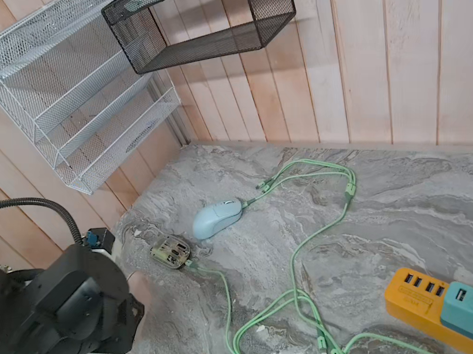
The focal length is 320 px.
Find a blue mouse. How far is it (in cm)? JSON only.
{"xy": [220, 215], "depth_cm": 60.6}
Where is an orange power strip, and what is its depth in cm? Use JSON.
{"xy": [414, 305], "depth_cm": 35.4}
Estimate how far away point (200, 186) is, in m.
0.764
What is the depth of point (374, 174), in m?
0.553
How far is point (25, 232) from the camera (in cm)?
69.7
